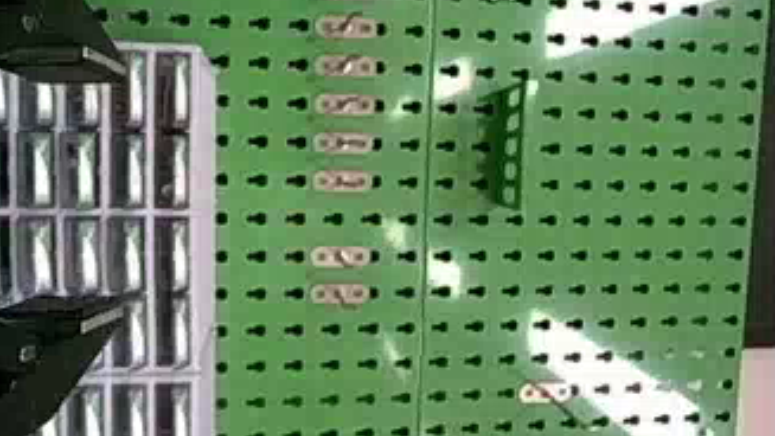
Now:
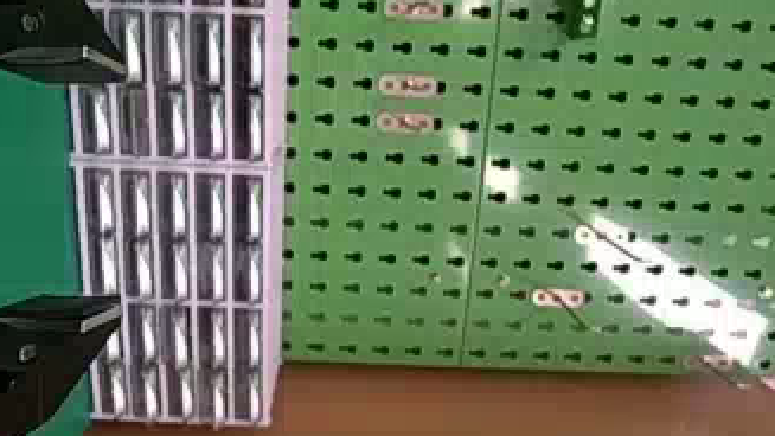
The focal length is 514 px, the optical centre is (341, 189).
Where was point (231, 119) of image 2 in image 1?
[153, 321]
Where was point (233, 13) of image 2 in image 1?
[155, 214]
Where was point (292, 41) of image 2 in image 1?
[220, 217]
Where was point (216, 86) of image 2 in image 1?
[136, 291]
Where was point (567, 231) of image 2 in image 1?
[512, 390]
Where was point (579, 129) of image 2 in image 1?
[513, 288]
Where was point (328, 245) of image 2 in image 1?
[265, 425]
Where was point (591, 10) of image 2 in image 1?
[513, 181]
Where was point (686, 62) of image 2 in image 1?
[603, 220]
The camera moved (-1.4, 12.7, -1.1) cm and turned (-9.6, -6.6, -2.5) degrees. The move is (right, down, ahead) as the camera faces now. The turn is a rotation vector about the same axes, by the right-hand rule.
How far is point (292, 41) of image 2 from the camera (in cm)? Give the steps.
In image 1: (220, 217)
Lens distortion: small
With the camera's turn undone = (220, 217) rotated by (9.6, 6.6, 2.5) degrees = (281, 127)
Parallax in y = 127 - 41 = 86 px
Pixels from centre = 127 - 189 = -62 px
Depth = (focal length * move down - pixels from centre * move ahead) / parallax = (514 * 12.7 - (-62) * (-1.1)) / 86 = (6527.8 - 68.2) / 86 = 6459.6 / 86 = 75.1 cm
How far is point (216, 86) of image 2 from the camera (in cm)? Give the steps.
In image 1: (136, 291)
Lens distortion: small
With the camera's turn undone = (136, 291) rotated by (9.6, 6.6, 2.5) degrees = (203, 194)
Parallax in y = 194 - 86 = 108 px
Pixels from centre = 194 - 189 = 5 px
Depth = (focal length * move down - pixels from centre * move ahead) / parallax = (514 * 12.7 - 5 * (-1.1)) / 108 = (6527.8 - (-5.5)) / 108 = 6533.3 / 108 = 60.5 cm
